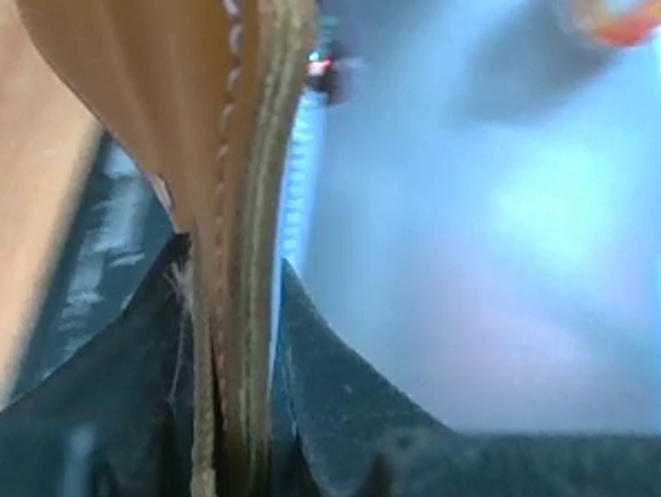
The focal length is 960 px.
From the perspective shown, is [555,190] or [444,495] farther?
[555,190]

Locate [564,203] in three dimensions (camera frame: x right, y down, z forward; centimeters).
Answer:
(18.5, -3.7, 78.9)

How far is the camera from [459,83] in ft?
2.578

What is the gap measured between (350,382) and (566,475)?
6.0 cm

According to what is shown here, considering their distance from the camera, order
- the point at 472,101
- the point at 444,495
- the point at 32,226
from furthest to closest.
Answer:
the point at 472,101 → the point at 32,226 → the point at 444,495

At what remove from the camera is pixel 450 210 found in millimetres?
719

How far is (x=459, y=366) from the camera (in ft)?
2.158

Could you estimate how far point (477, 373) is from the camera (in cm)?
66.3

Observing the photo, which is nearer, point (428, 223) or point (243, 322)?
point (243, 322)

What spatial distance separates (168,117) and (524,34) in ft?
2.627

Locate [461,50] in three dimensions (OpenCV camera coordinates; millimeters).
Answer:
(109, -167, 808)

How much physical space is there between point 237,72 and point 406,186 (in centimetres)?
62.3

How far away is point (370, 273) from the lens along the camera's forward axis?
65.3cm

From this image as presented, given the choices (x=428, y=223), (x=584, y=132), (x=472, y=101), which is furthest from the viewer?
(x=584, y=132)

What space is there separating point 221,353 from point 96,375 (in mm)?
12

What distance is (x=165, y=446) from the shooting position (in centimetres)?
7.5

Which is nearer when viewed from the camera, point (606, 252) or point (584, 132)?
point (606, 252)

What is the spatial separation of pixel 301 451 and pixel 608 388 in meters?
0.683

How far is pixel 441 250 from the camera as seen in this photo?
0.695 m

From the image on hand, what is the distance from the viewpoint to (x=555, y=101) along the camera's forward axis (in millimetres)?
842

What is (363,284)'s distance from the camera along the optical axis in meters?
0.646

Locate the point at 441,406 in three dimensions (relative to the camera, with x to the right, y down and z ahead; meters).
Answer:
(0.069, 0.099, 0.635)
